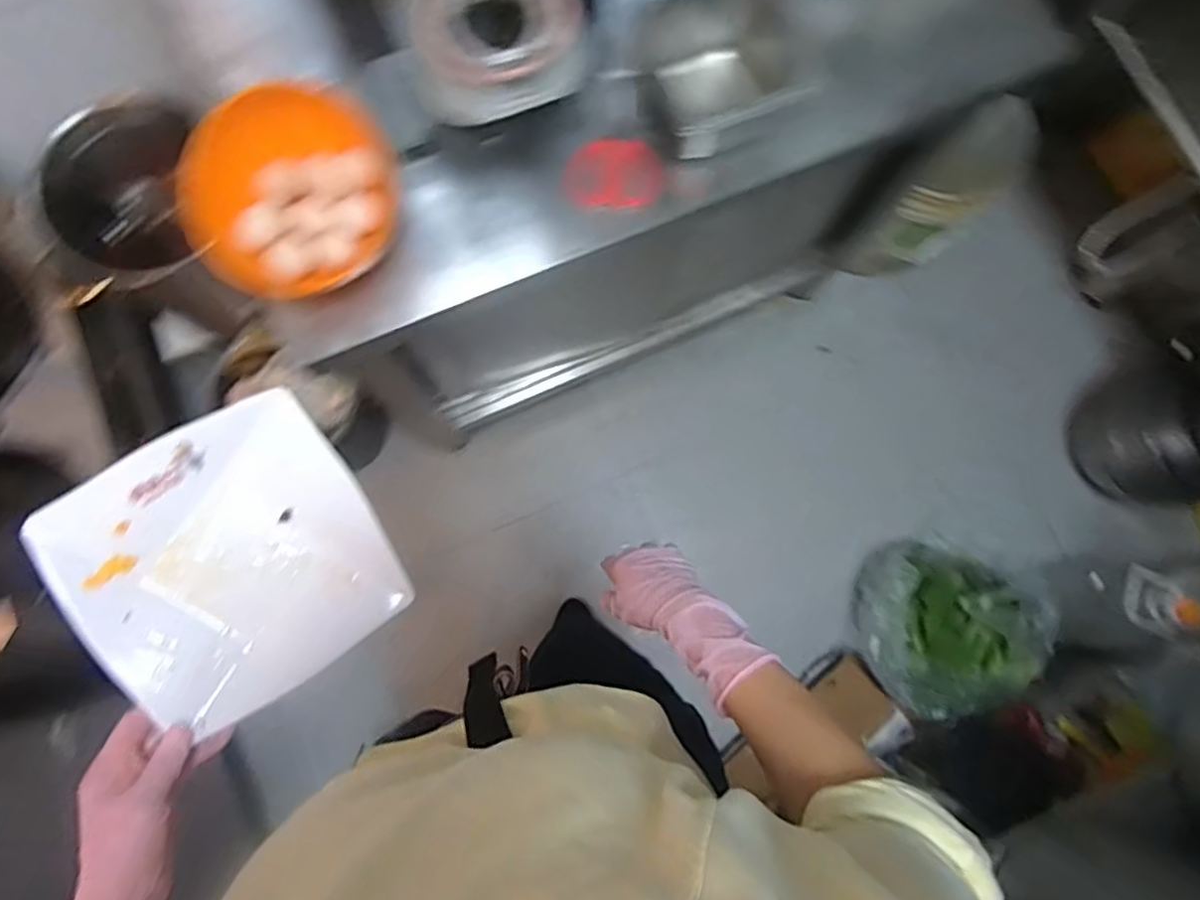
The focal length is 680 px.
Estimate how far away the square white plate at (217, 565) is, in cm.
50.1
